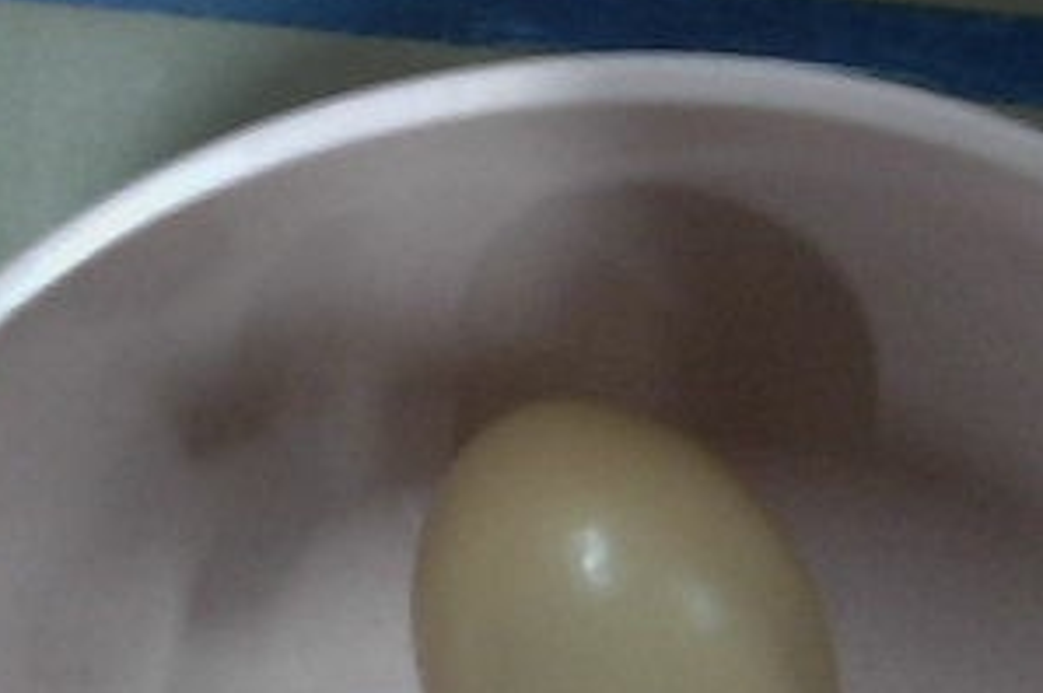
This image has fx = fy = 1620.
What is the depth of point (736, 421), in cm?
17.8
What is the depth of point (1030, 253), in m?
0.147
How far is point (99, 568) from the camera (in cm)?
17.4
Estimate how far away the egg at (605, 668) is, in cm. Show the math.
Real size ≈ 4.2 cm
Endpoints: (418, 668), (834, 668)
Apparent size = 834 - 418 = 416 px
Distance from the camera = focal length × real size / apparent size = 1620 × 4.2 / 416 = 16.4 cm
